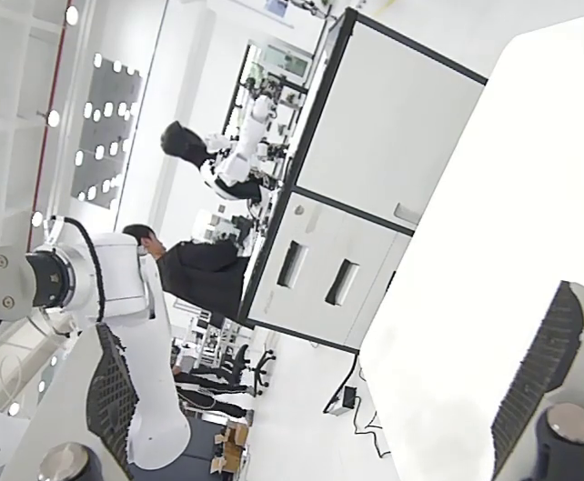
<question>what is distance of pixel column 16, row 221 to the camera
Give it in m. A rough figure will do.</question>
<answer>5.56</answer>
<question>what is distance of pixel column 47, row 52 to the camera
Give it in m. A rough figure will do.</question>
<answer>5.27</answer>
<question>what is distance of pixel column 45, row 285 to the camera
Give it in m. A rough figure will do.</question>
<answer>0.47</answer>
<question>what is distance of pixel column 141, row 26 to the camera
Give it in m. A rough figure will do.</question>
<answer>5.85</answer>
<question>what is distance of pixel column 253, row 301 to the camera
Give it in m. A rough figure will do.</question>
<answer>1.13</answer>
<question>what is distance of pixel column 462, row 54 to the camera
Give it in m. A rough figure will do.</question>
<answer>2.64</answer>
